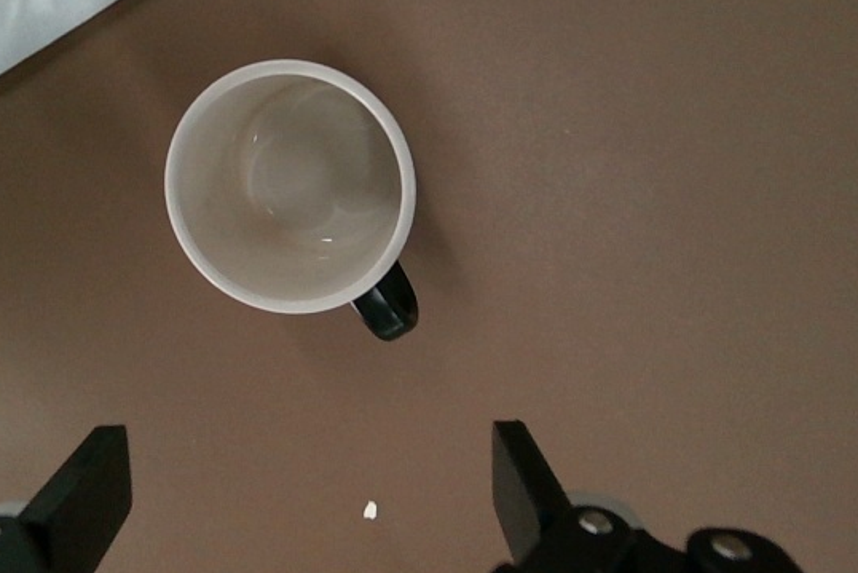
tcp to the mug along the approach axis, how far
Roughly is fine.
16 cm
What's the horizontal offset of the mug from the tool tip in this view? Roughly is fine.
left: 2 cm
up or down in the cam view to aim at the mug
up
